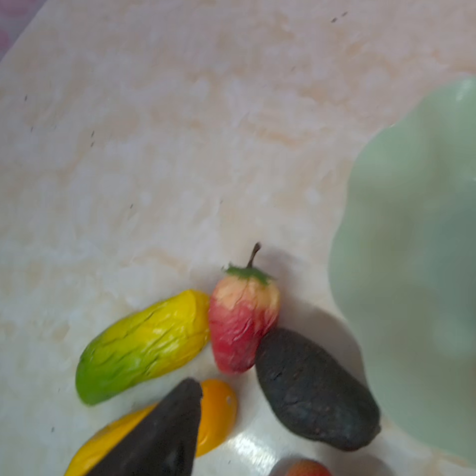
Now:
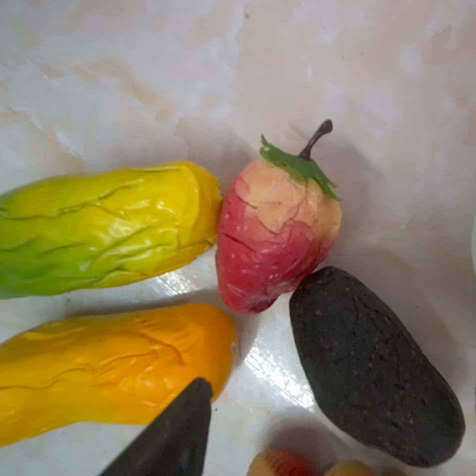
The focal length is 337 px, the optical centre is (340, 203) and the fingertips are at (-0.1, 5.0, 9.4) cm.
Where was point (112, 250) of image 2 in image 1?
[152, 347]
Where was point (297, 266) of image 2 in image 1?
[249, 328]
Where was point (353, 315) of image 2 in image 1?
[283, 350]
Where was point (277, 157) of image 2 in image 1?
[232, 270]
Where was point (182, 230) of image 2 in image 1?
[187, 325]
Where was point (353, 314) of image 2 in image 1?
[283, 349]
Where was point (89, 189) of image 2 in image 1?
[140, 316]
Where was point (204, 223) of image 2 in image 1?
[200, 319]
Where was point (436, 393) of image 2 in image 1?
[346, 388]
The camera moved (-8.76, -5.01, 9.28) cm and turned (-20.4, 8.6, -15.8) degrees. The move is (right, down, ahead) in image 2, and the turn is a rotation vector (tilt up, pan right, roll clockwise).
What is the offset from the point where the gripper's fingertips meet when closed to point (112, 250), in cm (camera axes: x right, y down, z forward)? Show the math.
Match in image 1: (152, 347)
Lens distortion: small, but non-square pixels can throw off triangulation
Estimated depth: about 13.4 cm
Right of the camera = (x - centre x) * depth / focal length = (112 - 340) * 13.4 / 337 = -9.1 cm
Down from the camera = (y - centre y) * depth / focal length = (250 - 203) * 13.4 / 337 = 1.9 cm
Offset = (right, down, depth) - fingertips = (-9.1, 1.9, 13.4) - (-0.1, 5.0, 9.4) = (-9.0, -3.1, 4.0) cm
Between the fingers? no
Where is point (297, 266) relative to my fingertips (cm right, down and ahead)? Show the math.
Match in image 1: (249, 328)
Lens distortion: small
With the camera's turn undone = (249, 328) rotated by (20.4, -8.6, 15.8) degrees = (184, 171)
Disparity in x = 184 - 297 = -113 px
Pixels from centre = 184 - 340 = -156 px
Depth = (focal length * move right - pixels from centre * move ahead) / disparity = (337 * (-8.76) - (-156) * 9.28) / (-113) = (-2952.12 - (-1447.68)) / (-113) = -1504.44 / (-113) = 13.3 cm
Right of the camera: about -1.7 cm
Down from the camera: about 2.3 cm
Offset = (right, down, depth) - fingertips = (-1.7, 2.3, 13.3) - (-0.1, 5.0, 9.4) = (-1.6, -2.7, 3.9) cm
Between the fingers? no
